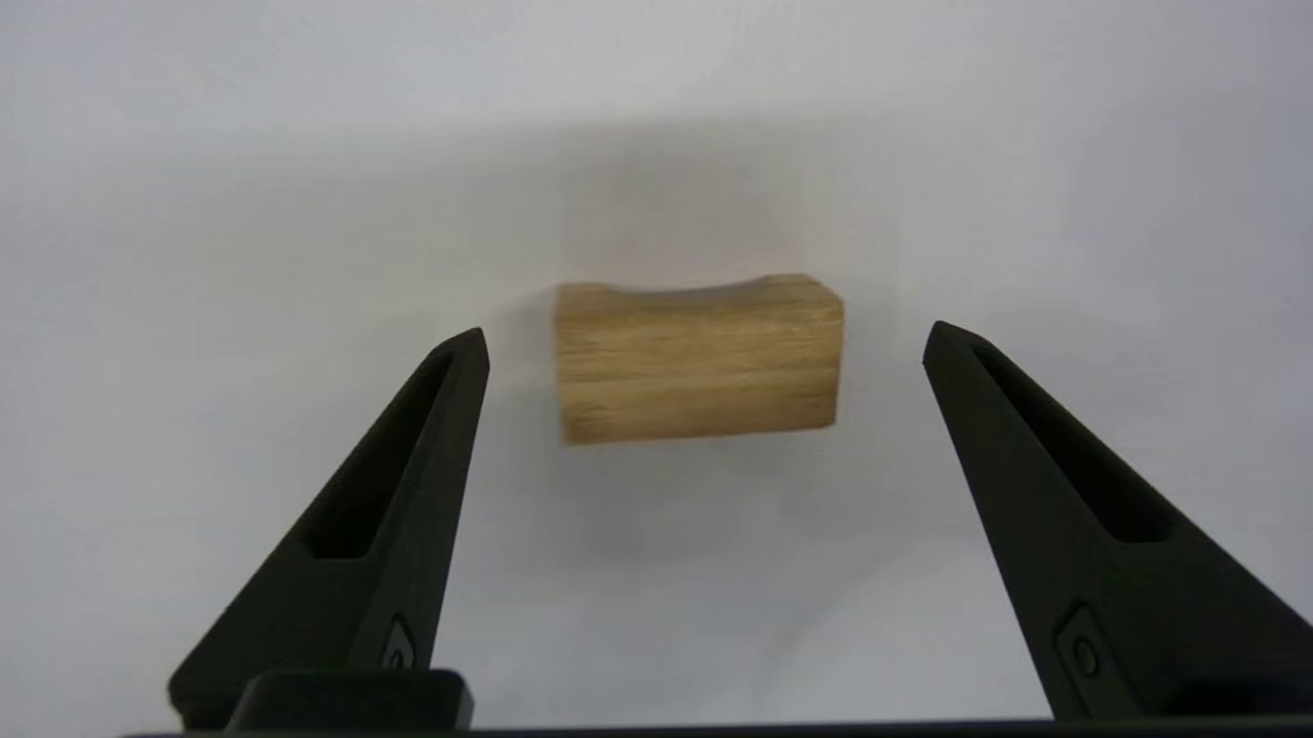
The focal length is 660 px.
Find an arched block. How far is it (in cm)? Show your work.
Pixel: (699, 360)
Opposite edges: (556, 365), (843, 352)
Size in pixels = sqrt((843 - 556)^2 + (365 - 352)^2) = 287 px
True size ≈ 5.6 cm
Distance = focal length * true size / size in pixels = 660 * 5.6 / 287 = 12.9 cm
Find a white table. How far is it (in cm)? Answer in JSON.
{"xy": [204, 204], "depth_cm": 13.9}
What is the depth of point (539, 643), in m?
0.18
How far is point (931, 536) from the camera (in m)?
0.18
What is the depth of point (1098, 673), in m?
0.08
